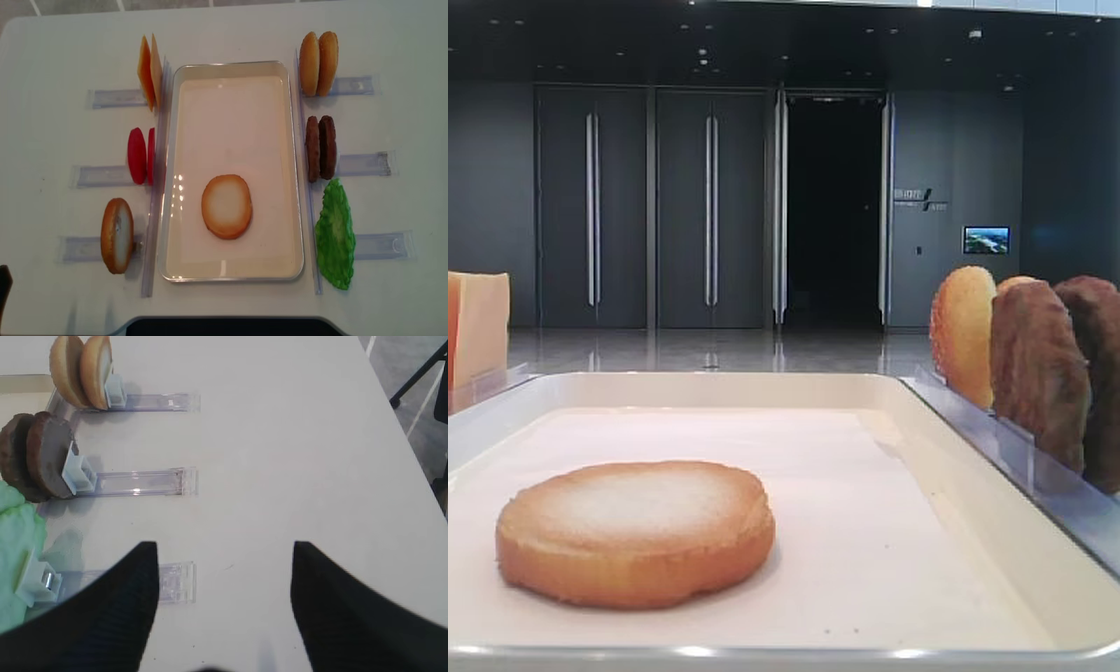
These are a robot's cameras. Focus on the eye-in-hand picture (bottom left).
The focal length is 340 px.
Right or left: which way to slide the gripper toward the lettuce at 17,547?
left
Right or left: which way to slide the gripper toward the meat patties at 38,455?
left
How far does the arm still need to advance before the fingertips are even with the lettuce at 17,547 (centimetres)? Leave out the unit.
14.5
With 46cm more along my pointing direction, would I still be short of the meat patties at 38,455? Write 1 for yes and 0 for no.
0
